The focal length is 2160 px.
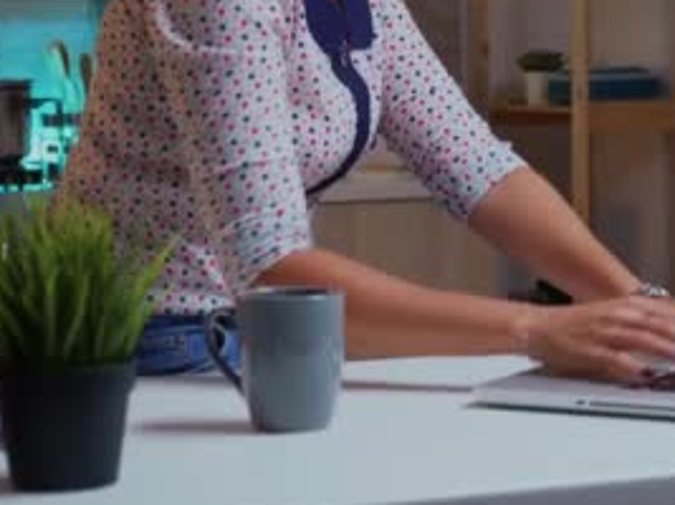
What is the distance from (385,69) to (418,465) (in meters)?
0.87

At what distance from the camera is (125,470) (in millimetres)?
1517

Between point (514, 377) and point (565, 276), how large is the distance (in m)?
0.51

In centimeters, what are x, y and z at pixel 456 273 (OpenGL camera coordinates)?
(26, -5, -473)

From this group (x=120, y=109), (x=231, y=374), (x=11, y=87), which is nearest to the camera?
(x=231, y=374)

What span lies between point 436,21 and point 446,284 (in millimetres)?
851

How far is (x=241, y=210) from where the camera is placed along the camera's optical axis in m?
1.92

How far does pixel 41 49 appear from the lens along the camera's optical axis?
5.02 meters

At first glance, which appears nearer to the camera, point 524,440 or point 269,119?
point 524,440

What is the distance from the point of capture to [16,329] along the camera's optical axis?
1.45 m

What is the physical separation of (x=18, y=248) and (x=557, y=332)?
0.52 metres

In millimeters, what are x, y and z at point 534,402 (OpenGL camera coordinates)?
(158, -121, -1731)

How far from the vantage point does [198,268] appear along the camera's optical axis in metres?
2.14

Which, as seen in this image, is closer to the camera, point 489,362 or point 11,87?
point 489,362

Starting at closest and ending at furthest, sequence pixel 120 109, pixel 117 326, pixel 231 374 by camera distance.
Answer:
pixel 117 326 < pixel 231 374 < pixel 120 109

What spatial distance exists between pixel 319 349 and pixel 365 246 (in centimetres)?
301

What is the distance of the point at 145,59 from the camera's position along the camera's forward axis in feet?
6.78

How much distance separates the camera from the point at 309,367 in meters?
1.64

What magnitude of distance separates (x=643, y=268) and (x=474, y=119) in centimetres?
273

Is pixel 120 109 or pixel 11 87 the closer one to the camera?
pixel 120 109

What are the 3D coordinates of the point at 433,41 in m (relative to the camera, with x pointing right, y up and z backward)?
(0.23, 0.52, -5.28)

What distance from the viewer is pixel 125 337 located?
147 centimetres

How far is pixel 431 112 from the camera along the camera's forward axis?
234 centimetres
